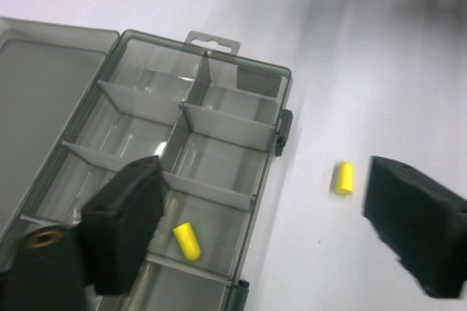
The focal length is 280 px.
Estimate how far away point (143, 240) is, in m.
0.079
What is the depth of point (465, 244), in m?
0.063
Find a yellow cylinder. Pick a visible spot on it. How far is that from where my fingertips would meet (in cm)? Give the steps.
Where the fingertips would meet: at (264, 174), depth ≈ 11.4 cm
Yellow cylinder: at (183, 232), depth ≈ 18.6 cm
Ahead = object depth − fingertip depth = 18.6 − 11.4 = 7.2 cm
Right of the fingertips ≈ -4.7 cm
Down from the fingertips ≈ 4.3 cm
Distance = √(ahead² + right² + down²) = √(7.2² + (-4.7)² + 4.3²) = 9.6 cm
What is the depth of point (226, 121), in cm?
19.1
